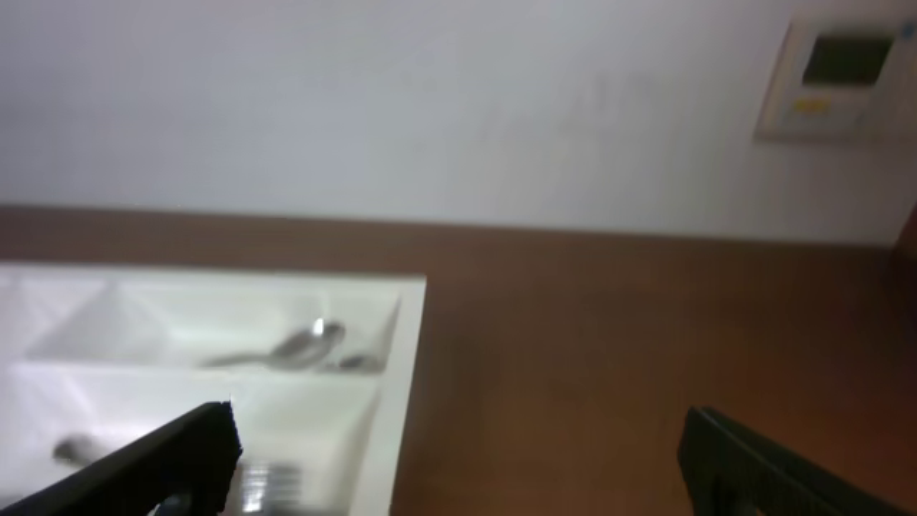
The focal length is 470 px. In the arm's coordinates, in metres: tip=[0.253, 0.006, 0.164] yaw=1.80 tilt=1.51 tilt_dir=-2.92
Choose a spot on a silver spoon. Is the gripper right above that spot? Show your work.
Silver spoon: pixel (320, 337)
Spot straight below the gripper: below the image
Offset right in the image ≈ -0.104 m
Offset up in the image ≈ 0.231 m
Image right, in the arm's axes = (cos(yaw), sin(yaw)) = (cos(1.80), sin(1.80)) = (-0.227, 0.974)
Image up, in the arm's axes = (-sin(yaw), cos(yaw)) = (-0.974, -0.227)
Move = offset right × image right + offset up × image up = -0.104 × (-0.227, 0.974) + 0.231 × (-0.974, -0.227) = (-0.201, -0.154) m
Goal = tip + move = (0.253, 0.006) + (-0.201, -0.154) = (0.052, -0.148) m
Length of the move = √((-0.201)² + (-0.154)²) = 0.253 m
Lined up (within 0.02 m)? 0.253 ≥ 0.02, so no
